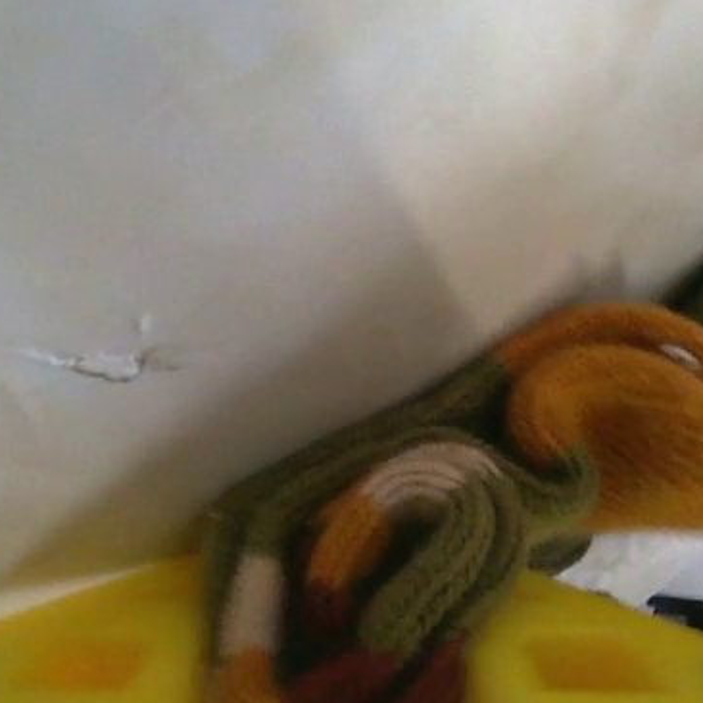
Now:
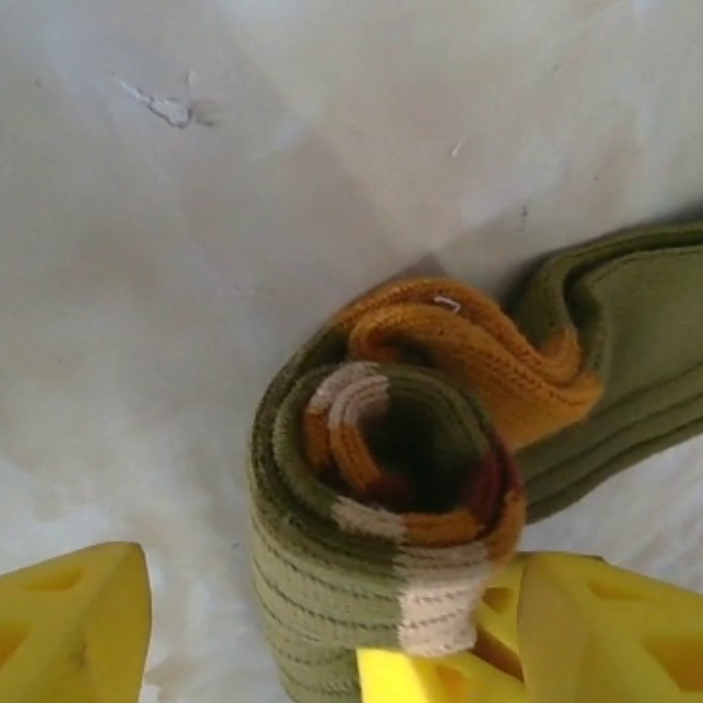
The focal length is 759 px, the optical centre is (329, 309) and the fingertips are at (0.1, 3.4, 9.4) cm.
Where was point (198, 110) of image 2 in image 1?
[155, 356]
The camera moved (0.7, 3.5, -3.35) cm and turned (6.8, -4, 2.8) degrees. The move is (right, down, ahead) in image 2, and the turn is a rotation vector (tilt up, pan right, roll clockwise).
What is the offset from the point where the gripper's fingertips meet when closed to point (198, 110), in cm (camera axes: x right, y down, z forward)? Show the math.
In image 1: (155, 356)
Lens distortion: small
Without the rotation = (155, 356) rotated by (-6.8, 4, -2.8) degrees = (213, 454)
Shift in y = 454 - 110 = 344 px
Pixels from centre = 454 - 309 = 145 px
Depth = (focal length * move down - pixels from centre * move ahead) / shift = (759 * 3.5 - 145 * (-3.35)) / 344 = (2656.5 - (-485.75)) / 344 = 3142.25 / 344 = 9.1 cm
Right of the camera = (x - centre x) * depth / focal length = (198 - 329) * 9.1 / 759 = -1.6 cm
Down from the camera = (y - centre y) * depth / focal length = (110 - 309) * 9.1 / 759 = -2.4 cm
From the fingertips = (right, down, depth) - fingertips = (-1.6, -2.4, 9.1) - (0.1, 3.4, 9.4) = (-1.7, -5.8, -0.3) cm
Would closing now pinch that exact spot? no
